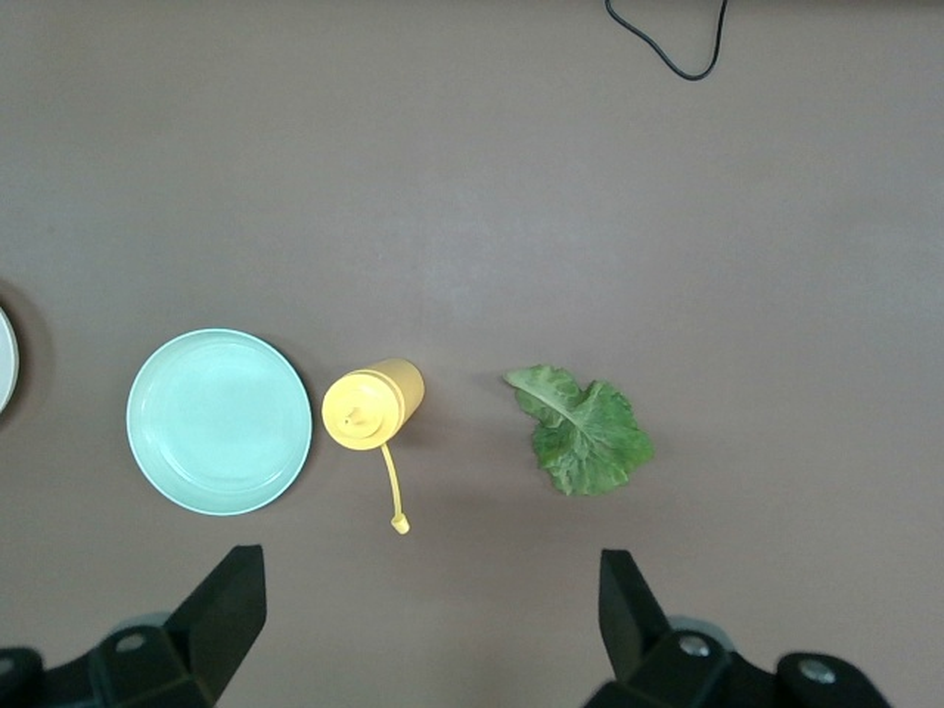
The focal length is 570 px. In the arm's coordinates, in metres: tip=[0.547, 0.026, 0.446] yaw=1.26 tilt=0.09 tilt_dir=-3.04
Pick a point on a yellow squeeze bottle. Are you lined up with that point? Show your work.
Yellow squeeze bottle: at (369, 404)
Going straight down, the gripper lands at: (478, 399)
Error right in the picture ≈ -0.080 m
Error up in the picture ≈ 0.015 m
Picture right, in the arm's axes = (cos(yaw), sin(yaw)) = (cos(1.26), sin(1.26)) = (0.306, 0.952)
Picture up, in the arm's axes = (-sin(yaw), cos(yaw)) = (-0.952, 0.306)
Move = error right × picture right + error up × picture up = -0.080 × (0.306, 0.952) + 0.015 × (-0.952, 0.306) = (-0.039, -0.072) m
New position = tip + move = (0.547, 0.026) + (-0.039, -0.072) = (0.508, -0.046) m
Distance to move = √((-0.039)² + (-0.072)²) = 0.082 m
Lined up (within 0.02 m)? 0.082 ≥ 0.02, so no
